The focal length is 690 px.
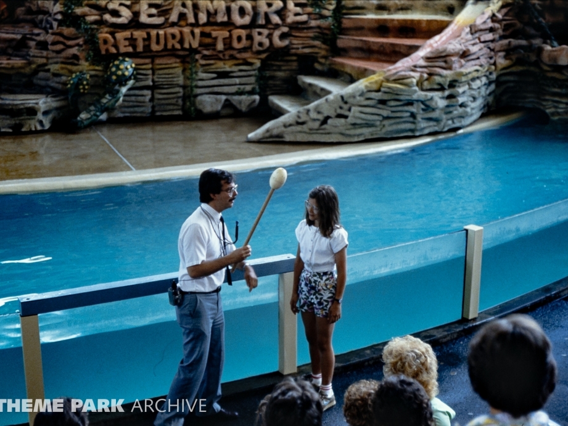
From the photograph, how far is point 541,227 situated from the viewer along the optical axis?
515 cm

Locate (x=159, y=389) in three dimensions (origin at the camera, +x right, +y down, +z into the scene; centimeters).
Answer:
(-69, 98, 379)

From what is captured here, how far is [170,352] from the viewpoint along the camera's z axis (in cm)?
366

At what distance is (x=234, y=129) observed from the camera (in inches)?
451

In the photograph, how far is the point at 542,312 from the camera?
506 centimetres

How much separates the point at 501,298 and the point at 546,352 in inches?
152

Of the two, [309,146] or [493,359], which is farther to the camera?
[309,146]

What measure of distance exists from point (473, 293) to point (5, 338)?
3.06 meters

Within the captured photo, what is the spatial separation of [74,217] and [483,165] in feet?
18.3

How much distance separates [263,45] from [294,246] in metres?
6.30

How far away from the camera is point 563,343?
453 cm

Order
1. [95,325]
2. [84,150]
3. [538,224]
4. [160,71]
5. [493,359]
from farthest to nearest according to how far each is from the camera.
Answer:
[160,71]
[84,150]
[538,224]
[95,325]
[493,359]

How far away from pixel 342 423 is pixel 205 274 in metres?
1.10

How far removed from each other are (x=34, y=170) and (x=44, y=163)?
0.35 meters

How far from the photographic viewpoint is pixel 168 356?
3666 millimetres

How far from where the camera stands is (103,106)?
1114cm

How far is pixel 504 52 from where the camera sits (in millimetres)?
12002

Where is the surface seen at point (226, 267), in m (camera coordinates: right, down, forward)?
(-0.29, 0.28, 3.45)

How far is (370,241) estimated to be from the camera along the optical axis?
23.4 ft

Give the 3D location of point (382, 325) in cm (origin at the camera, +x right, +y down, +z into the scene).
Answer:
(64, 73, 447)

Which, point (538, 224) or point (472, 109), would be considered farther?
point (472, 109)

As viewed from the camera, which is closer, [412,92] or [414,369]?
[414,369]

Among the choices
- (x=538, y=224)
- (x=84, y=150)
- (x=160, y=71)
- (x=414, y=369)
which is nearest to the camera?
(x=414, y=369)
